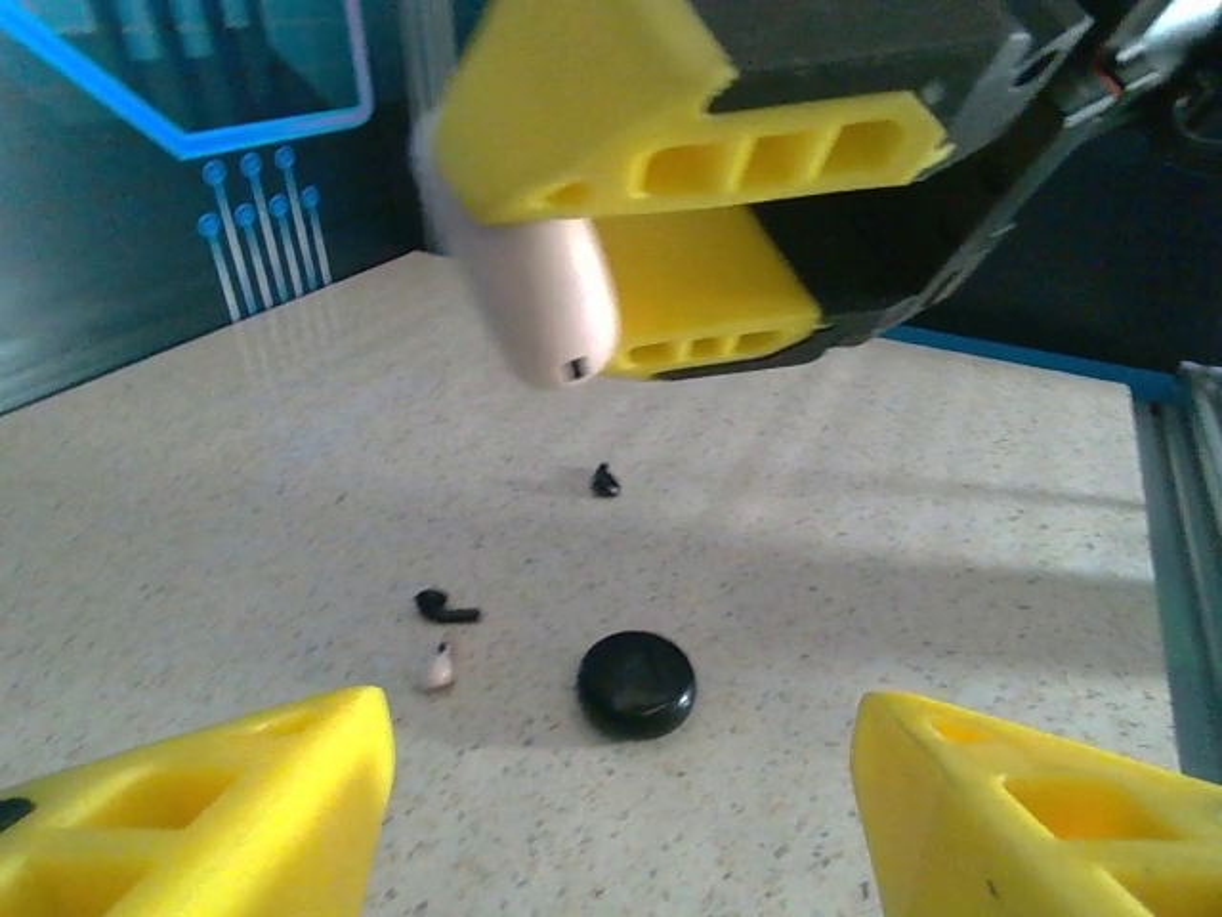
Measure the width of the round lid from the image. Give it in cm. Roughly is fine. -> Something like 5cm.
